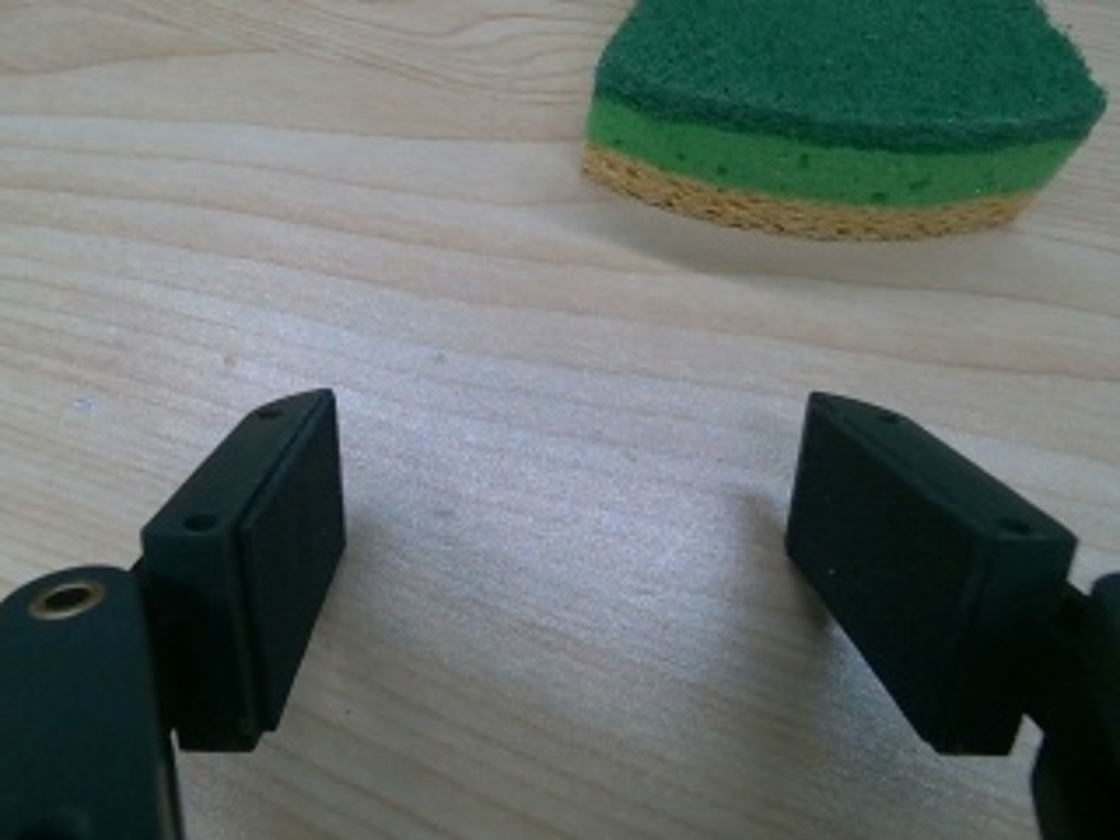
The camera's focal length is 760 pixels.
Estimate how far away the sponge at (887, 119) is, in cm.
11.5
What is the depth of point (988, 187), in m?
0.123
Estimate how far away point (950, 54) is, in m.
0.119
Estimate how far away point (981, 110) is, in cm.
11.4
